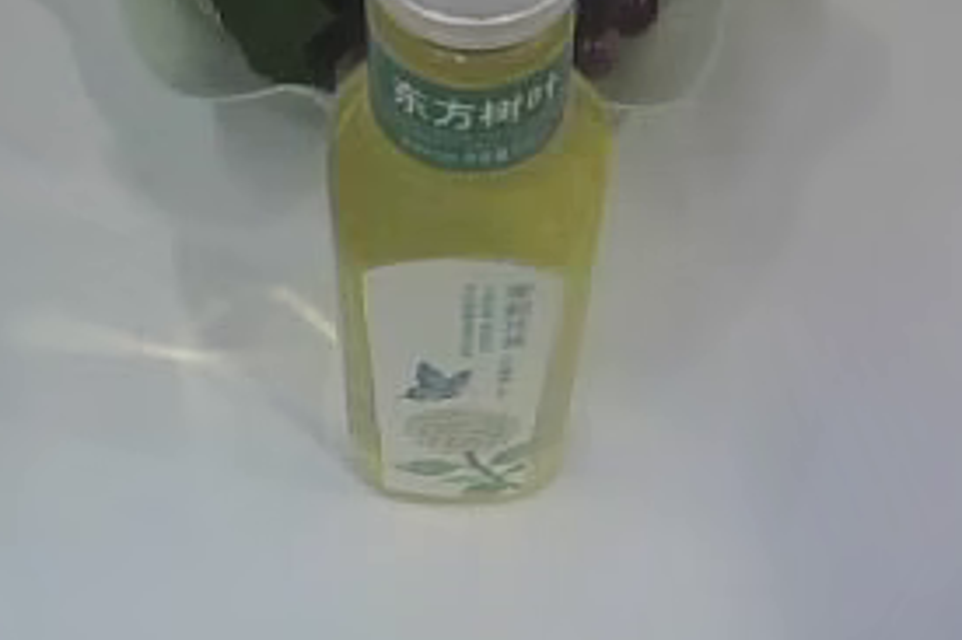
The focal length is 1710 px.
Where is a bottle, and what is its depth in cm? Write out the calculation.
Pixel: (474, 131)
Edges: (332, 141), (606, 175)
Size in the image = √((606 − 332)² + (175 − 141)²) = 276 px
True size ≈ 5.8 cm
Distance = focal length × true size ÷ size in the image = 1710 × 5.8 ÷ 276 = 35.9 cm
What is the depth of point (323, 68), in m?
0.49
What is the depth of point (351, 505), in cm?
47.4
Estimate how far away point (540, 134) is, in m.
0.34
